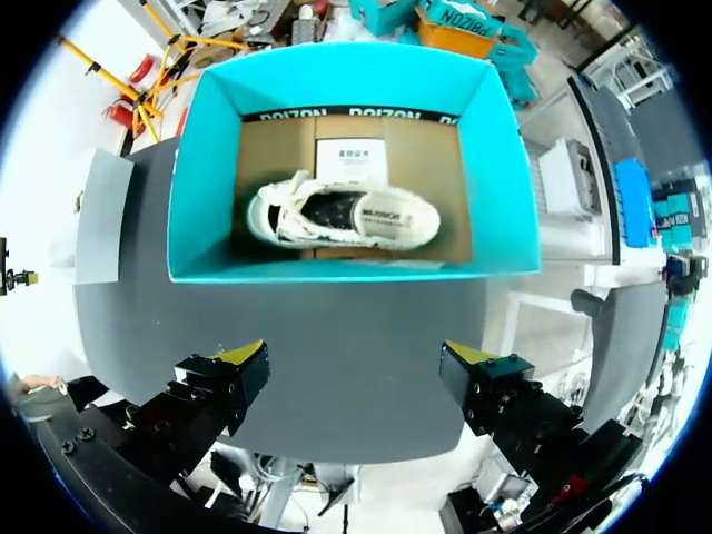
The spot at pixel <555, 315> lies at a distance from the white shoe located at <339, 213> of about 53.8 inches.
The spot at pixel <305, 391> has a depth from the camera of 13.8 inches.
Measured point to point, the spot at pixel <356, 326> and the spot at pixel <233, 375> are 11.2 inches apart.
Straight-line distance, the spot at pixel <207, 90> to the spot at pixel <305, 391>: 19.3 inches.
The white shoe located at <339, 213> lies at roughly 11.3 inches from the camera.
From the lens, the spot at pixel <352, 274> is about 8.2 inches away.
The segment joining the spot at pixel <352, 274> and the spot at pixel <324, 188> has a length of 4.6 inches.
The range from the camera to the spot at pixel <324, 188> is 10.3 inches.
